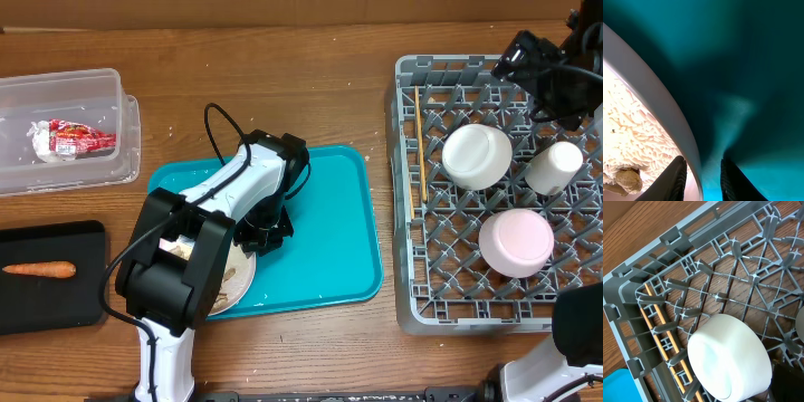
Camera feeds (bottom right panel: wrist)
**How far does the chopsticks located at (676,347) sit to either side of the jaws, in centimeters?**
Left 1.4 cm

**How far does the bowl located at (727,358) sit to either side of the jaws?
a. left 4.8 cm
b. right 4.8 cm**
b

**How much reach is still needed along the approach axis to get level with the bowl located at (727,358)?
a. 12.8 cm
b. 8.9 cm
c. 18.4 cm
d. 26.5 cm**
b

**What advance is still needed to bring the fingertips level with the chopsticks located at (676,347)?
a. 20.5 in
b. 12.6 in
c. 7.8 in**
c

